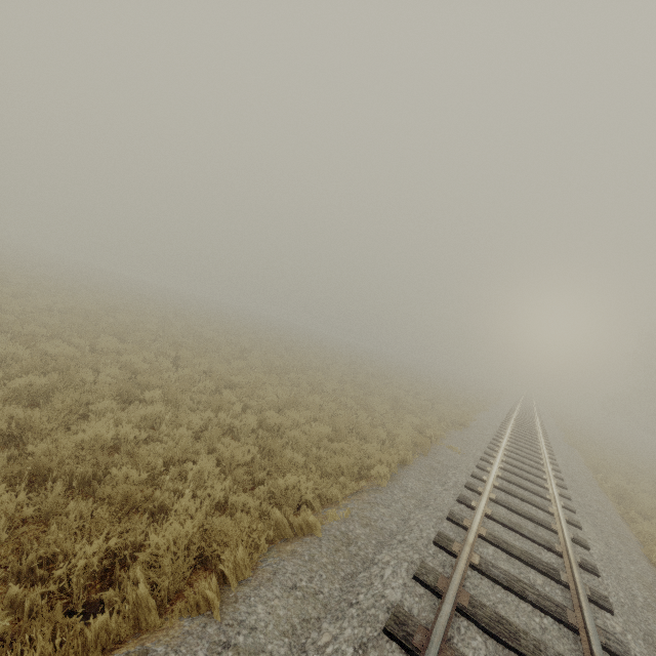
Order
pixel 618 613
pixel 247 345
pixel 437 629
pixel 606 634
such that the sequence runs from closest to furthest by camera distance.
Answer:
pixel 437 629 → pixel 606 634 → pixel 618 613 → pixel 247 345

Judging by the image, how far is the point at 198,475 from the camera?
18.6 feet

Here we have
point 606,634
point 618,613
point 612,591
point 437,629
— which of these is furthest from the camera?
point 612,591

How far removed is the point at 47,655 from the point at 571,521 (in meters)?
9.80

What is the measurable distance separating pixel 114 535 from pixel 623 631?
275 inches

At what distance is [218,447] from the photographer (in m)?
6.42

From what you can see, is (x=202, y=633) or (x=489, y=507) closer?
(x=202, y=633)

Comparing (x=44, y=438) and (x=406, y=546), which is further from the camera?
(x=44, y=438)

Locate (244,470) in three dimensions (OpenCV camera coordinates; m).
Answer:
(-1.64, 2.81, 6.45)

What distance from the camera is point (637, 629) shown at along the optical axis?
477 centimetres

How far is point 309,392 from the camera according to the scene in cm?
1399

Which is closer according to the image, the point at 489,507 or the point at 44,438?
the point at 44,438

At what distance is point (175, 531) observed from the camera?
405cm

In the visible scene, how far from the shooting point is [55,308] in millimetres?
14758

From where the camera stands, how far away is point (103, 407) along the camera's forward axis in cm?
701

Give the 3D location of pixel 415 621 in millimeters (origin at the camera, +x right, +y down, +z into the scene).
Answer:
(967, 3240, 3619)

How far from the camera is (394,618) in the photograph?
3.57 m

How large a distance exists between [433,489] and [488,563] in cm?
258

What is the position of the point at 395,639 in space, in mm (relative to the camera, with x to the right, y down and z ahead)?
(688, 3188, 3361)

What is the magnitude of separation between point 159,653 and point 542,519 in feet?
26.1

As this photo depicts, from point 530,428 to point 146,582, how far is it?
2318cm
